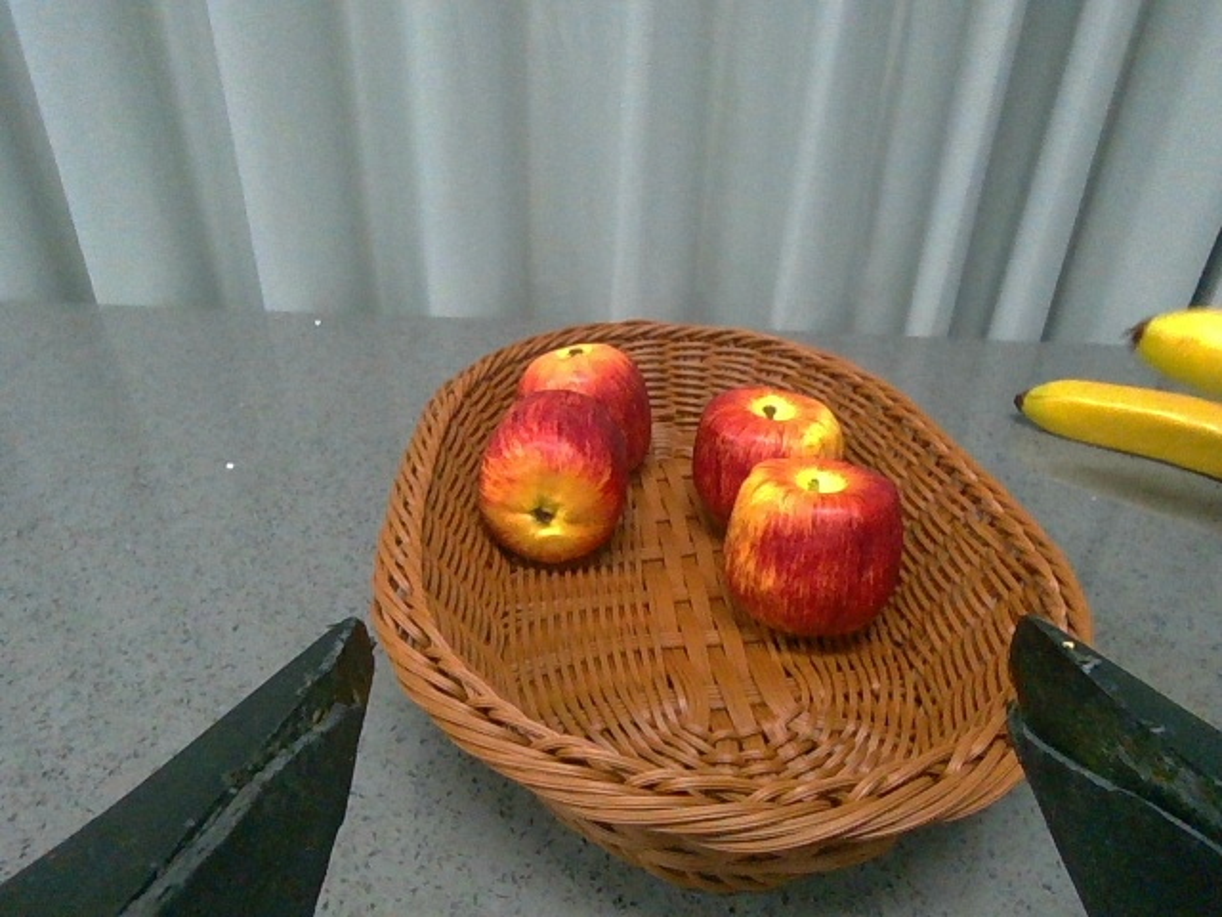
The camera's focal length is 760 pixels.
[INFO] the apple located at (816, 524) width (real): 65 mm.
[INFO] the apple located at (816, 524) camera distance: 270 mm.
